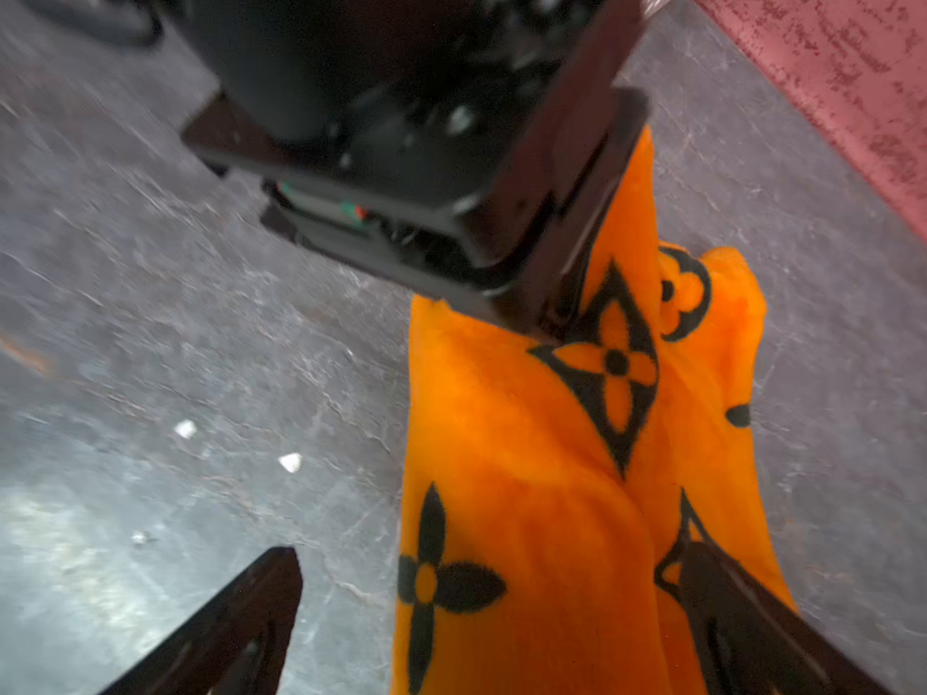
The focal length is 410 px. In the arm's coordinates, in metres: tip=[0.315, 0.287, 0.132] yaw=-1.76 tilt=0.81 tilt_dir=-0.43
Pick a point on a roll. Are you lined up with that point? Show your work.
Roll: pixel (541, 484)
Spot straight below the gripper: (456, 547)
Error right in the picture ≈ 0.026 m
Error up in the picture ≈ 0.018 m
Picture right, in the arm's axes = (cos(yaw), sin(yaw)) = (cos(-1.76), sin(-1.76)) = (-0.188, -0.982)
Picture up, in the arm's axes = (-sin(yaw), cos(yaw)) = (0.982, -0.188)
Move = error right × picture right + error up × picture up = 0.026 × (-0.188, -0.982) + 0.018 × (0.982, -0.188) = (0.013, -0.029) m
Target = tip + move = (0.315, 0.287) + (0.013, -0.029) = (0.328, 0.258) m
Length of the move = √(0.013² + (-0.029)²) = 0.032 m
Lined up (within 0.02 m)? 0.032 ≥ 0.02, so no
